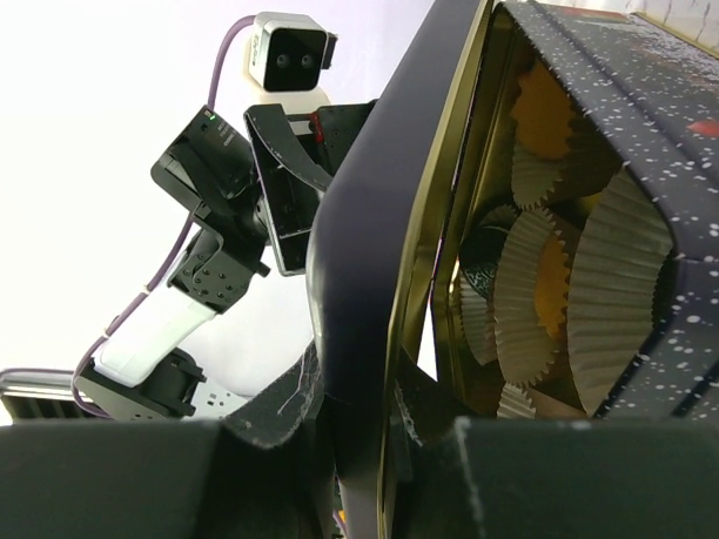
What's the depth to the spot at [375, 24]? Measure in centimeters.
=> roughly 61.8 cm
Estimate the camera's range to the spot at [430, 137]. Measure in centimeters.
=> roughly 9.9 cm
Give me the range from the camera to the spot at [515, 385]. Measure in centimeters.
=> roughly 18.6 cm
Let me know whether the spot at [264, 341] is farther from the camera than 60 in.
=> no
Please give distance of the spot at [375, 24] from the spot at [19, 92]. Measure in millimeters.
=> roughly 542 mm
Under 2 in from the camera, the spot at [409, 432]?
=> no
